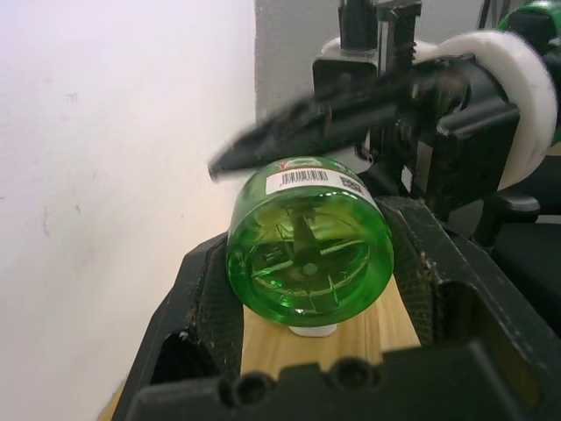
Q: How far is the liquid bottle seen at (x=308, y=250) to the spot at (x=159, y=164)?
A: As the crow flies, the liquid bottle seen at (x=308, y=250) to the spot at (x=159, y=164) is 0.259 meters.
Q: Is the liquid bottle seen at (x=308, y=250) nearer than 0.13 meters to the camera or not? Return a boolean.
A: true
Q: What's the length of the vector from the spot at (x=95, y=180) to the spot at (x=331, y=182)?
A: Going straight from the spot at (x=95, y=180) to the spot at (x=331, y=182) covers 0.202 meters.
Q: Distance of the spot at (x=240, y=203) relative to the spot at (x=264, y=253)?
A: Between the spot at (x=264, y=253) and the spot at (x=240, y=203), the distance is 0.015 meters.
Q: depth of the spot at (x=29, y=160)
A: The distance between the camera and the spot at (x=29, y=160) comes out to 0.179 meters.
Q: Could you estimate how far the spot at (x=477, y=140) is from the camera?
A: The range from the camera to the spot at (x=477, y=140) is 0.114 meters.
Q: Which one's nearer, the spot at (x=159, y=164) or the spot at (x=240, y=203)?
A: When the spot at (x=159, y=164) and the spot at (x=240, y=203) are compared by distance to the camera, the closer is the spot at (x=240, y=203).
